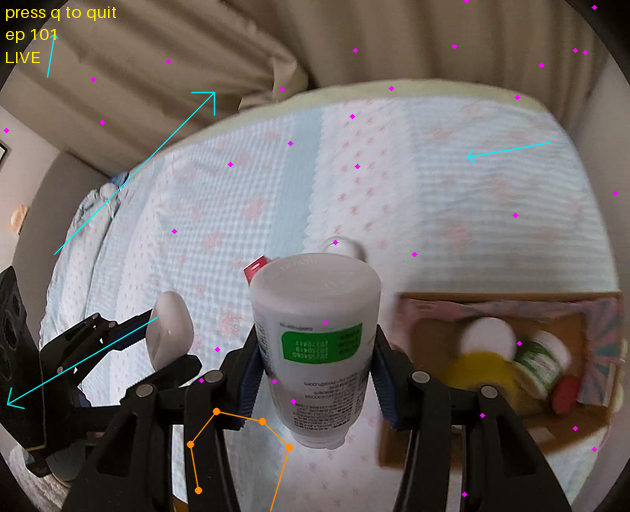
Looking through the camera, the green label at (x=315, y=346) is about 0.076 meters away.
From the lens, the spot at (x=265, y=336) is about 0.084 meters away.
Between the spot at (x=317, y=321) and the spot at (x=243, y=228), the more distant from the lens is the spot at (x=243, y=228).
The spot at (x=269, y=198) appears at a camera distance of 0.402 meters.
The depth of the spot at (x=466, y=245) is 0.265 meters.
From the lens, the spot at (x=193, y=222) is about 0.456 meters away.
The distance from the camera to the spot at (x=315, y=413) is 0.089 meters.
